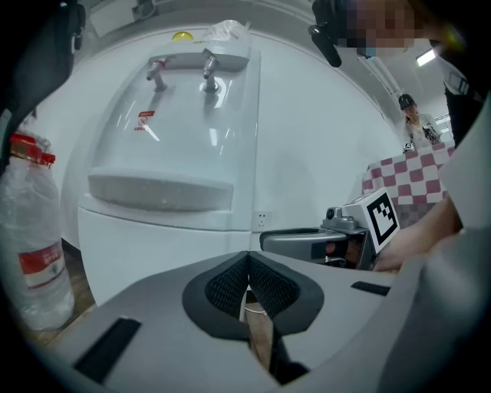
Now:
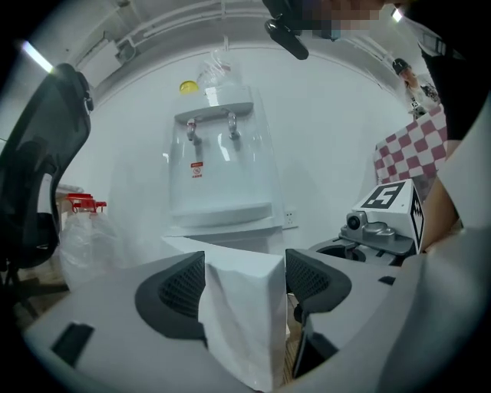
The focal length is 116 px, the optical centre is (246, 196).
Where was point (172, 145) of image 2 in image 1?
[128, 86]
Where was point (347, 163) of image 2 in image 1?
[336, 174]
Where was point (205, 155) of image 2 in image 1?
[162, 104]
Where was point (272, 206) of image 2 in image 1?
[234, 194]
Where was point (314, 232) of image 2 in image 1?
hidden
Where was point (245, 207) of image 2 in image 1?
[181, 181]
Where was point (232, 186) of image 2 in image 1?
[182, 150]
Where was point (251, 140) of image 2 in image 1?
[231, 98]
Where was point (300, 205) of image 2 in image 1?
[276, 207]
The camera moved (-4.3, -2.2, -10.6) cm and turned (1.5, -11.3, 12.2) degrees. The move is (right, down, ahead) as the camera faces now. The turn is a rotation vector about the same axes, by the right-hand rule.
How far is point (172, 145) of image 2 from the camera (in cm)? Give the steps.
Match in image 1: (128, 86)
Lens distortion: too large to triangulate
Depth ~ 27.3 cm
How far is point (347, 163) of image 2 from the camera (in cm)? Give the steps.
Match in image 1: (336, 174)
Lens distortion: too large to triangulate
Depth ~ 56.3 cm
